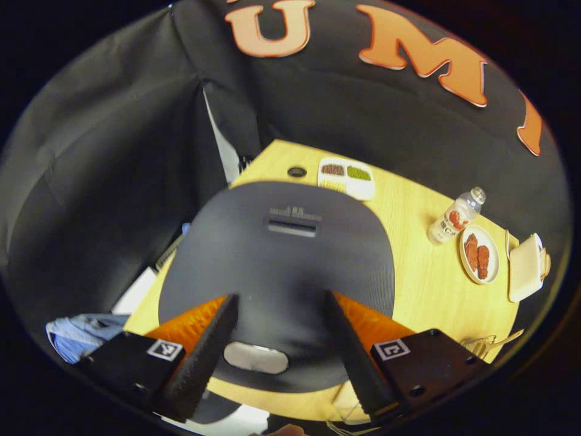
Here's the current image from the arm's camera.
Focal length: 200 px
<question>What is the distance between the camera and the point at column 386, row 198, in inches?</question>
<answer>I'd say 19.2 in.</answer>
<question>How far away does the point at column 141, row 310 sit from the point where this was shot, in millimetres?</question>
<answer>Roughly 277 mm from the viewpoint.</answer>
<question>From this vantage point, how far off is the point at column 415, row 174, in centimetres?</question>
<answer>I'd estimate 51.8 cm.</answer>
